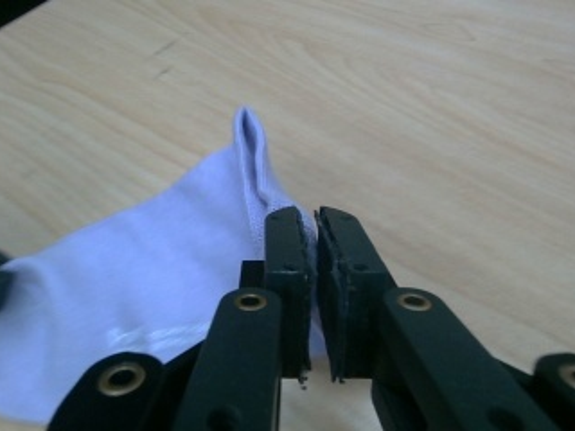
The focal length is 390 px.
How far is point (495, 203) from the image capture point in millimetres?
163

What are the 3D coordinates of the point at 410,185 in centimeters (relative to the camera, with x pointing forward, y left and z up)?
(17.3, -5.4, 1.3)

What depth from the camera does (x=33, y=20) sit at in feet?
0.986

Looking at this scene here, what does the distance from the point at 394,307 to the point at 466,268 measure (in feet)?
0.307

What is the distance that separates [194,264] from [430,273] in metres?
0.091

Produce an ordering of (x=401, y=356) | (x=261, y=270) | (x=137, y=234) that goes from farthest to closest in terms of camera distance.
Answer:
1. (x=137, y=234)
2. (x=261, y=270)
3. (x=401, y=356)

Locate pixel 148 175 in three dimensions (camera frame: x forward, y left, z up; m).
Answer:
(0.194, 0.070, 0.020)

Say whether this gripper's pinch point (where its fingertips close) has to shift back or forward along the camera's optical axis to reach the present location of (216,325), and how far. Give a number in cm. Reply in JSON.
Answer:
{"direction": "back", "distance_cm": 4.9}

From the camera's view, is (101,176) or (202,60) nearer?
(101,176)

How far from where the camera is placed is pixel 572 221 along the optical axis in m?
0.155

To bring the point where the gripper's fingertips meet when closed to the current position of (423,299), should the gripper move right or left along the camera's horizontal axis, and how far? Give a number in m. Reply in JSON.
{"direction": "right", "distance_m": 0.020}

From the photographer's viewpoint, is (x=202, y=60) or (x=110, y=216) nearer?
(x=110, y=216)

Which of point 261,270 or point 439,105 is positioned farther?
point 439,105

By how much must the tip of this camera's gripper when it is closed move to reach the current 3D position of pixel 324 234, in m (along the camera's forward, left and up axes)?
(-0.019, -0.004, 0.002)

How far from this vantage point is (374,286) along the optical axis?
0.250 ft

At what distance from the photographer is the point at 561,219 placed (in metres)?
0.156

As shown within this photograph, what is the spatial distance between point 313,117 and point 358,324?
146mm

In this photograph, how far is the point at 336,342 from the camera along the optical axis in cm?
7.8

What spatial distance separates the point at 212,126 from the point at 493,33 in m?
0.169

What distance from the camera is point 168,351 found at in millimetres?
128

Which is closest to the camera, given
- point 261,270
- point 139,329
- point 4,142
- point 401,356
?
point 401,356

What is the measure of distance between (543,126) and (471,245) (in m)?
0.076

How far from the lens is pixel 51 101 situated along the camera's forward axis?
238 millimetres

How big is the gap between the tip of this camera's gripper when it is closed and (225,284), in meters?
0.049

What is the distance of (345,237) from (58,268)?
5.14 inches

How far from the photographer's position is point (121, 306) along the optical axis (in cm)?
14.5

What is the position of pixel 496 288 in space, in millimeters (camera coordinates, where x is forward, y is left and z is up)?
(144, -76, -26)
